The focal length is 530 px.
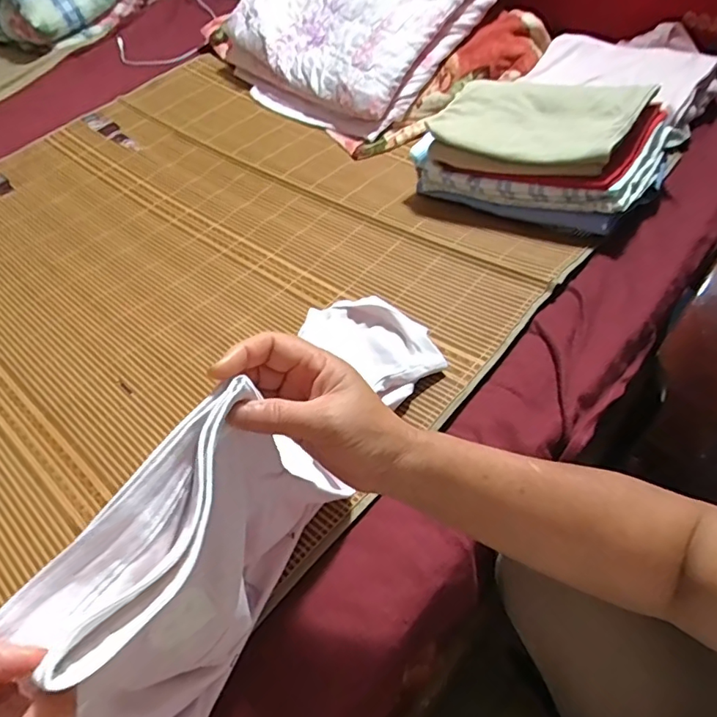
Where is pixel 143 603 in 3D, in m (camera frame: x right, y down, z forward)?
(-0.106, 0.121, 0.264)

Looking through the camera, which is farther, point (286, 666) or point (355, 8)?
point (355, 8)

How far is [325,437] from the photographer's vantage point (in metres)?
0.327

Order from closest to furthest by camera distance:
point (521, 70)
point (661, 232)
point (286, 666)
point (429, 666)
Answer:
point (286, 666), point (429, 666), point (661, 232), point (521, 70)

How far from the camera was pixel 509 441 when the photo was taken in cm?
53.4

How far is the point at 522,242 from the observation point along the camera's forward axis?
706 millimetres

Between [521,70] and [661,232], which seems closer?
[661,232]

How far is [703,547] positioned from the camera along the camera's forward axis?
0.341m

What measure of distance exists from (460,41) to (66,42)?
974 millimetres

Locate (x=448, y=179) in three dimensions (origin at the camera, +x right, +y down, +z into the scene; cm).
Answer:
(12.8, -25.6, 76.0)

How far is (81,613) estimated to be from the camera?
10.58 inches

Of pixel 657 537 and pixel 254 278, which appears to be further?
pixel 254 278

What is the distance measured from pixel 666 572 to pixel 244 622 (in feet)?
0.939

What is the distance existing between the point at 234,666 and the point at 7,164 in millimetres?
1006

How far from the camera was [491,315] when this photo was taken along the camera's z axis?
62.9 centimetres

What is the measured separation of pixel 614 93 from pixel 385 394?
1.605ft

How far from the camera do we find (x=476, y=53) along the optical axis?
0.955m

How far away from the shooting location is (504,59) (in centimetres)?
95.6

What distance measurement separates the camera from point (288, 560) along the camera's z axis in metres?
0.461

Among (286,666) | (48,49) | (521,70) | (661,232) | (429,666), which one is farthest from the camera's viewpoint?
(48,49)

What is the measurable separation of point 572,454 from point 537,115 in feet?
1.546

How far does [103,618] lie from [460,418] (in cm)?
37.9

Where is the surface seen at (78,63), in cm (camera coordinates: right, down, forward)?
(-66.2, -69.7, 125.9)
